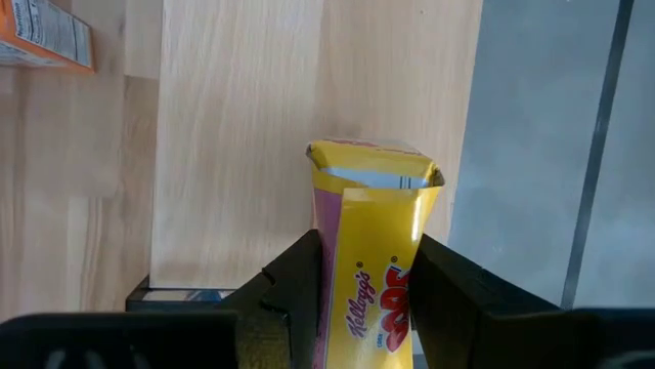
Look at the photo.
Query: Compute the depth of point (358, 326) in camera coordinates. Measure in centimetres.
Result: 8.5
Query: Compute the depth of point (624, 173) in camera coordinates. Measure in centimetres.
Result: 154.7
Query: Compute the depth of point (372, 198) in camera coordinates. Measure in centimetres.
Result: 8.2
Query: Compute the depth of point (520, 255) in camera coordinates. Measure in centimetres.
Result: 148.2
Query: Compute the depth of point (57, 132) in camera coordinates. Measure in centimetres.
Result: 30.5
Query: Compute the depth of point (572, 67) in camera coordinates. Measure in centimetres.
Result: 141.5
Query: depth of point (172, 243)
Measure in centimetres.
Result: 19.9
Query: Can you estimate how far point (572, 67) is from point (624, 173)? Measure in centimetres.
Result: 58.4
